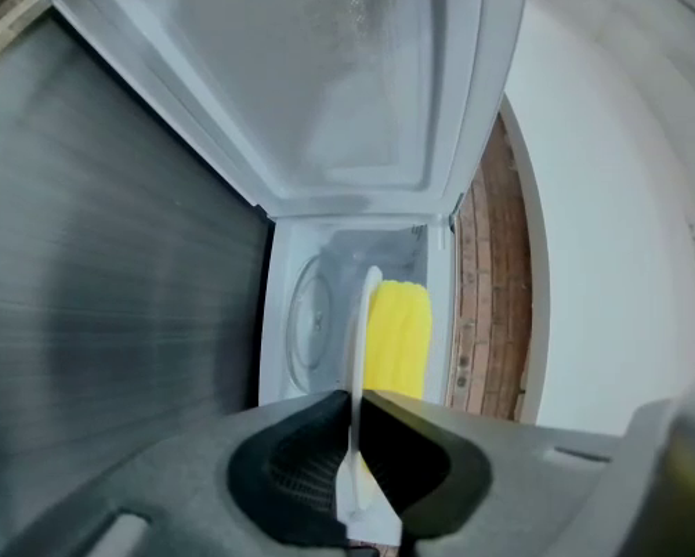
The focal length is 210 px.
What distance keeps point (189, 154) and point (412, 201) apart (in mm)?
228

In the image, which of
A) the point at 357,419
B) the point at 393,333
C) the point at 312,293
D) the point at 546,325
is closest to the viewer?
the point at 357,419

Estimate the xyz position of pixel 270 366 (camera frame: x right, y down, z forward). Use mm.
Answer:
(-103, 116, 252)

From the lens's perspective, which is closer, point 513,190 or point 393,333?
point 393,333

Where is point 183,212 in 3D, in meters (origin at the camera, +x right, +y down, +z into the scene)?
(-0.150, -0.063, 0.161)

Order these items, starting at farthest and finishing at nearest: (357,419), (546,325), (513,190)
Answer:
(513,190) → (546,325) → (357,419)

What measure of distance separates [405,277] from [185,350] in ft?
1.432

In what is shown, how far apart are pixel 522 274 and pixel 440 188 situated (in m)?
0.696

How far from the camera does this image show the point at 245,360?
0.249 metres

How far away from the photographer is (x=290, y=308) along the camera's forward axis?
0.272 meters

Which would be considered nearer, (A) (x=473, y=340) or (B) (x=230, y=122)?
(B) (x=230, y=122)

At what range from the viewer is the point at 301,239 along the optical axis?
29.4 cm

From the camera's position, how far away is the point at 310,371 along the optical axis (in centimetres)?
32.7

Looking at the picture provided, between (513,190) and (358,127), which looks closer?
(358,127)

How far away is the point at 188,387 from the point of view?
0.538ft

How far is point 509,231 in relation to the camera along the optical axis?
2.140 ft

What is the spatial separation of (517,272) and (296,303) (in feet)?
2.507

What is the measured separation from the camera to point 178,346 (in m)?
0.160

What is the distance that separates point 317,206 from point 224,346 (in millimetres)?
200

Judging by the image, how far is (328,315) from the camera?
0.431 metres

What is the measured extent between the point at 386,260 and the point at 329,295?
0.509 ft

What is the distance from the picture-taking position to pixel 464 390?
604 mm

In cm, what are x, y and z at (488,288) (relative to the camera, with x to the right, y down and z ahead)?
(49.3, 2.8, 64.3)
